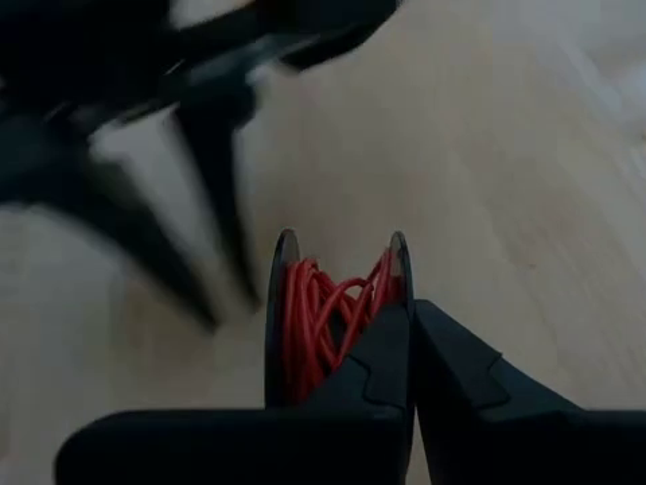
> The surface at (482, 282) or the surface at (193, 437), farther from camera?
the surface at (482, 282)
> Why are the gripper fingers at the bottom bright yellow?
They're actually black.
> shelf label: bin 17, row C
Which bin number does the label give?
Bin 17
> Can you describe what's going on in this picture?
A dark spool wound with red wire or cord sits between the black fingers of a gripper at the bottom of the view. Another dark, blurry device with pointed prongs reaches in from the upper left. Behind them is a pale, wood-like surface in dim light.
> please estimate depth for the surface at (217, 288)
about 20.0 centimetres
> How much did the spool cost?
The photo doesn't show what the spool cost.
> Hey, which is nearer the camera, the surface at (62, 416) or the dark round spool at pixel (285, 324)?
the dark round spool at pixel (285, 324)
